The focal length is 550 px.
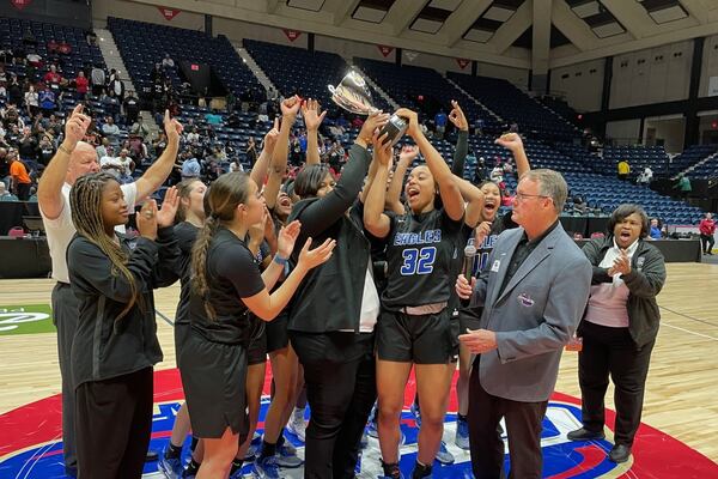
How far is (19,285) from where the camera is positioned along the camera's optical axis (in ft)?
24.4

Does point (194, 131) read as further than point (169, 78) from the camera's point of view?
No

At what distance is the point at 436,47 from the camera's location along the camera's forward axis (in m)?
24.0

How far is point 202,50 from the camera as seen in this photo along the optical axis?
1842cm

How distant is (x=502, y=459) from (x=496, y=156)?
17.7 m

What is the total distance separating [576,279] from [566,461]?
61.4 inches

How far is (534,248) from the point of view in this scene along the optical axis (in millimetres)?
2359

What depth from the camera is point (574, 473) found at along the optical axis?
3061 millimetres

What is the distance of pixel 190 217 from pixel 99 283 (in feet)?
2.31

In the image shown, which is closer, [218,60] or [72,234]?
[72,234]

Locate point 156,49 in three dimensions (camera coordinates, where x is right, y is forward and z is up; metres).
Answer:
(-6.45, 17.58, 6.03)

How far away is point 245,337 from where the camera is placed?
214 cm

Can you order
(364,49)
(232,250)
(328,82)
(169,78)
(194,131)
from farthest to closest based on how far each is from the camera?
(364,49)
(328,82)
(169,78)
(194,131)
(232,250)

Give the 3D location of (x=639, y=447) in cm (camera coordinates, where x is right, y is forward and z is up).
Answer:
(174, 343, -129)

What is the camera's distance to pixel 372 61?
23281mm

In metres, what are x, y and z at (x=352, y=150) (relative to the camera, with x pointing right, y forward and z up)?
(-0.03, 2.31, 0.37)

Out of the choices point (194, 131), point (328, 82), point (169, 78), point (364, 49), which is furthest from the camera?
point (364, 49)

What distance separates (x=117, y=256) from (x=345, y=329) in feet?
3.07

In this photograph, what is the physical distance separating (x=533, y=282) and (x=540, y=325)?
174 mm

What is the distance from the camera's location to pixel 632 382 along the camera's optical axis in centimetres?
317

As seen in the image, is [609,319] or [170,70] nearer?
[609,319]

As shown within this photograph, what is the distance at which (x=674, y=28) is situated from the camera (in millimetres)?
20484

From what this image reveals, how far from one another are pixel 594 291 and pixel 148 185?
255 centimetres
